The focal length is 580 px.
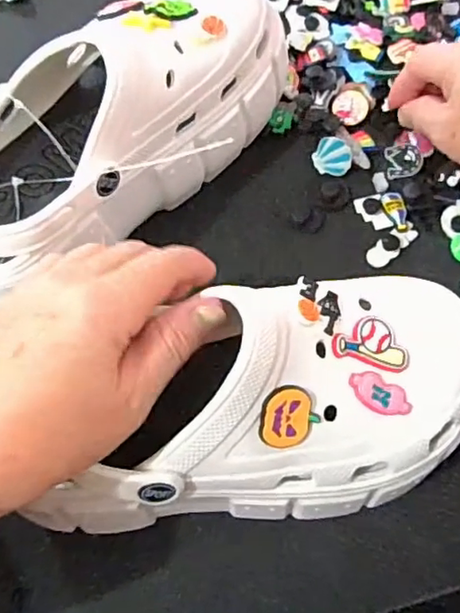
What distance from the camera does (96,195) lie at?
306 millimetres

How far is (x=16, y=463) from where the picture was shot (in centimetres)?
20.0

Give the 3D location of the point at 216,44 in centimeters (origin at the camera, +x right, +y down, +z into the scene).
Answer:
(-0.7, -14.7, 32.1)

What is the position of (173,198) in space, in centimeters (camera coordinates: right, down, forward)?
(-3.4, -6.8, 36.2)

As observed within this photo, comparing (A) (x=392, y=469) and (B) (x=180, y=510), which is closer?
(A) (x=392, y=469)

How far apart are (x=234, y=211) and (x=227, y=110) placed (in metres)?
0.07

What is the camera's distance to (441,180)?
38.5 cm

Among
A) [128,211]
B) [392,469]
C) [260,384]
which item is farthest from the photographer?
[128,211]

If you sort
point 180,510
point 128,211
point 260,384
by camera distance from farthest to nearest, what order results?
point 128,211 > point 180,510 > point 260,384

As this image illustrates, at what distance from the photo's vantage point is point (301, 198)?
38.6 centimetres

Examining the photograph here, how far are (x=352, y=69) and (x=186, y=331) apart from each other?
11.35 inches

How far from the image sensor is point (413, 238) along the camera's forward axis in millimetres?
373

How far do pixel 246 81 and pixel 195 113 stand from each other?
4.0cm

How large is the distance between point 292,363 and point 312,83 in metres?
0.25

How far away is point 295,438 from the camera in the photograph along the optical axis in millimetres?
249

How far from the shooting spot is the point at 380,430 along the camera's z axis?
0.861ft

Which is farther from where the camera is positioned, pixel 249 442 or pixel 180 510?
pixel 180 510

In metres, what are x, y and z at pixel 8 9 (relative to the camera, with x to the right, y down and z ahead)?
(-0.171, -0.233, 0.457)

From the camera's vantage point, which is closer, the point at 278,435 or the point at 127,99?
the point at 278,435

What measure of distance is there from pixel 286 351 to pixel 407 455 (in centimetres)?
7.8

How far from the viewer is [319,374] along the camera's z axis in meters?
0.26

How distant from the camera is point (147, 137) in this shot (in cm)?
31.5

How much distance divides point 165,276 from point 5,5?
1.139 feet
